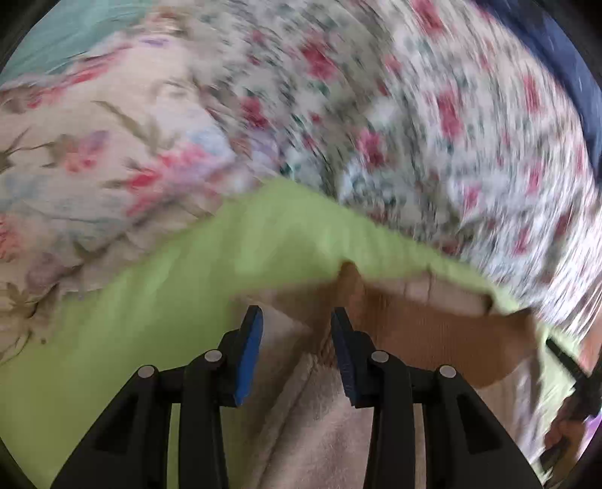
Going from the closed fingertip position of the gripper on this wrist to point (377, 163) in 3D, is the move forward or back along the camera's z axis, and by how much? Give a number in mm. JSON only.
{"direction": "forward", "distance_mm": 66}

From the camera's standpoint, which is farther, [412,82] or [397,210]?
[397,210]

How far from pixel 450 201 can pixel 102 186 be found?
0.314 meters

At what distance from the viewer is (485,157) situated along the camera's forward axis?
0.466ft

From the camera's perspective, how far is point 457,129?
133mm

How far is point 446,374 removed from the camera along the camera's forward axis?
63mm

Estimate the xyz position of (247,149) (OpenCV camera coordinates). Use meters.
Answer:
(-0.046, -0.098, 0.203)

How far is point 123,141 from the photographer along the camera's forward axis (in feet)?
0.401

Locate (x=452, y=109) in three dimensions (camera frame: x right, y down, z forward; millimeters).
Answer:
(121, -110, 123)

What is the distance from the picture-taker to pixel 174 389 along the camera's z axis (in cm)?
6.4

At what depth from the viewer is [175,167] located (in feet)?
0.525

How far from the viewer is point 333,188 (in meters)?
0.219

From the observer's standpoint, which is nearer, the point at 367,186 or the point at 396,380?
the point at 396,380

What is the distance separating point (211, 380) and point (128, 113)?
183mm

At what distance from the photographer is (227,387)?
6.6 cm

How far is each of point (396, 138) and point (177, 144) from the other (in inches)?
7.42

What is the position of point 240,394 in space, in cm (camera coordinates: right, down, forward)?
(-1.9, 4.9, 6.7)

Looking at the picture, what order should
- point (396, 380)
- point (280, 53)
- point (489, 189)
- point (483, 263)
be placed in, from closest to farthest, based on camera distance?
point (396, 380), point (280, 53), point (489, 189), point (483, 263)

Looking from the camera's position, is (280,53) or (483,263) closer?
(280,53)

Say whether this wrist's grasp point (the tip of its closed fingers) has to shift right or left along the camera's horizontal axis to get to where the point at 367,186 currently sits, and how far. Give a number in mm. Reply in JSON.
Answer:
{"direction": "right", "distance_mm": 71}

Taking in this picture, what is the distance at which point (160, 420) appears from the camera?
0.051 meters

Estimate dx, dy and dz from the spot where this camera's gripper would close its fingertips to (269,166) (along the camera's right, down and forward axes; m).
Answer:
(-0.024, -0.113, 0.071)

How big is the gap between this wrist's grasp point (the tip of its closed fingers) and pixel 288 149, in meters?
0.157

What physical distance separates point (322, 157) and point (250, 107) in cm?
8.6

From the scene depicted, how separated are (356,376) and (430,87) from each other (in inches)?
7.42

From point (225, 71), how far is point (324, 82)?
99 mm

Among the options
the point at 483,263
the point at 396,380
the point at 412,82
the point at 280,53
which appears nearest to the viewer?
the point at 396,380
